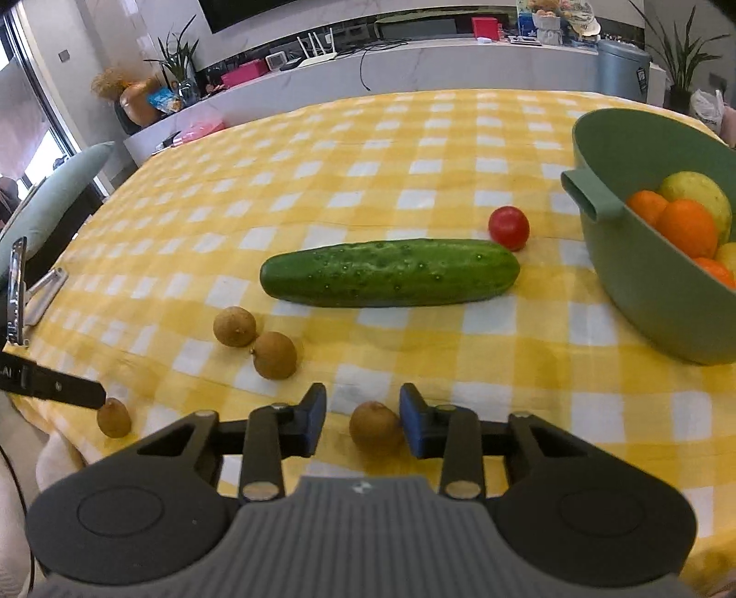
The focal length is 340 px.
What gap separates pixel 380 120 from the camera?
400 mm

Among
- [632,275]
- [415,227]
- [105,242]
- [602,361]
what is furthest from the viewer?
[105,242]

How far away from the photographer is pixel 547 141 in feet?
0.959

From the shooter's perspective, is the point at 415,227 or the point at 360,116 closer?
the point at 415,227

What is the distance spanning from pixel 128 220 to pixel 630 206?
607mm

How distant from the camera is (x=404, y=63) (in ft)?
4.287

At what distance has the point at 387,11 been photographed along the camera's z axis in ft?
4.184

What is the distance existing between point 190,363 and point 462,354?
176 mm

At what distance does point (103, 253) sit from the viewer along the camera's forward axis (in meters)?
0.387

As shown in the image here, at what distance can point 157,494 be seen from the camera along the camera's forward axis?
5.0 cm

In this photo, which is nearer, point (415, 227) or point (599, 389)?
point (599, 389)

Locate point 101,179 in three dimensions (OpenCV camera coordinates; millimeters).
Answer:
(-1998, -974, 1918)

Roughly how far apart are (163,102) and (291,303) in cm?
233.4

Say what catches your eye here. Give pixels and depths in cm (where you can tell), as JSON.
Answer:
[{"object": "green bowl", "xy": [644, 295], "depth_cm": 12.3}, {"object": "green cushioned chair", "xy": [51, 198]}, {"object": "cucumber", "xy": [389, 273], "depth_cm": 17.8}, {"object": "small tomato", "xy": [508, 228], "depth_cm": 19.9}]

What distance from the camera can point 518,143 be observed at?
0.978 feet

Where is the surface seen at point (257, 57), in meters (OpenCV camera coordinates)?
(-0.637, -1.496, 1.592)

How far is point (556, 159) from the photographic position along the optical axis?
0.268m

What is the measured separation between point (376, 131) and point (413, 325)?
29.0cm
